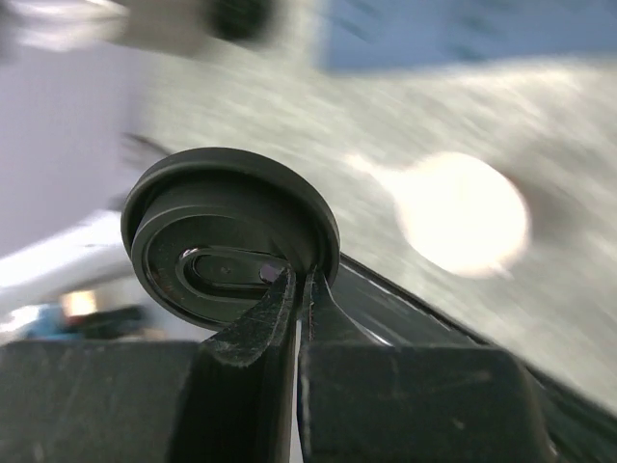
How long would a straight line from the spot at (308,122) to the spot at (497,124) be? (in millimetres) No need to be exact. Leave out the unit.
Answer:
220
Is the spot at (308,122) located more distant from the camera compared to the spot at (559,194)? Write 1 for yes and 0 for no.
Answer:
1
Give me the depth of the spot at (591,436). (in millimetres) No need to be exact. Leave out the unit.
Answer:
335
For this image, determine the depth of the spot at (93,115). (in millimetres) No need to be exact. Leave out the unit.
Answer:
700
